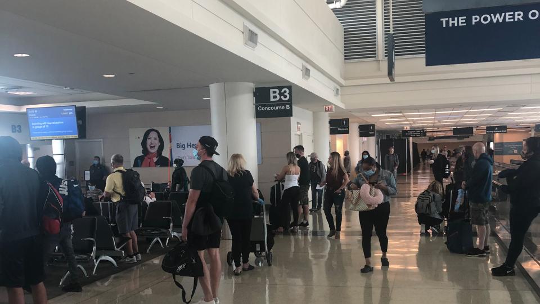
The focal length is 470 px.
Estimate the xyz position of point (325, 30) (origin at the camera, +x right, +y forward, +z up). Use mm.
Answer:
(1619, 13500, 3508)

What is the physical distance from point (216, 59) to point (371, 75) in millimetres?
10391

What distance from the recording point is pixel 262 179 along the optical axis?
1402 cm

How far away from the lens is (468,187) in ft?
22.8

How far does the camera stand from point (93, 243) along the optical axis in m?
6.62

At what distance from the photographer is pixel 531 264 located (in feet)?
19.4

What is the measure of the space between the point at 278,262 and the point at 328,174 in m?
2.33

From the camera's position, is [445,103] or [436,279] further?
[445,103]

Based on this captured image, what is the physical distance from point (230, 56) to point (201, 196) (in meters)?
2.64

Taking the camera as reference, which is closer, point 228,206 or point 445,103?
point 228,206

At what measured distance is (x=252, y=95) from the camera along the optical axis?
364 inches

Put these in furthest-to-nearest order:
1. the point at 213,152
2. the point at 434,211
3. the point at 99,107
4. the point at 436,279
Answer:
the point at 99,107 > the point at 434,211 > the point at 436,279 > the point at 213,152

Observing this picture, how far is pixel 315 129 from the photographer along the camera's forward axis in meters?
16.8

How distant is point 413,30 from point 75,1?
14021 millimetres

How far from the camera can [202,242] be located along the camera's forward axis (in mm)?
4754

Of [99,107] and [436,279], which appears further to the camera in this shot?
[99,107]

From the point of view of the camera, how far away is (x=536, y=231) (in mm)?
6141

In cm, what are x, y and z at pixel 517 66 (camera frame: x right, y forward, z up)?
(785, 1481, 271)

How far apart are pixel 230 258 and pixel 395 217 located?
5.94m

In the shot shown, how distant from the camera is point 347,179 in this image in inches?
340

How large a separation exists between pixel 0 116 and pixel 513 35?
14143 millimetres

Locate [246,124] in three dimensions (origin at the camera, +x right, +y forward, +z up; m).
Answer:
(-0.46, 8.99, 0.53)

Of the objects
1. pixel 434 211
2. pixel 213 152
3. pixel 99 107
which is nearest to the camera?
pixel 213 152
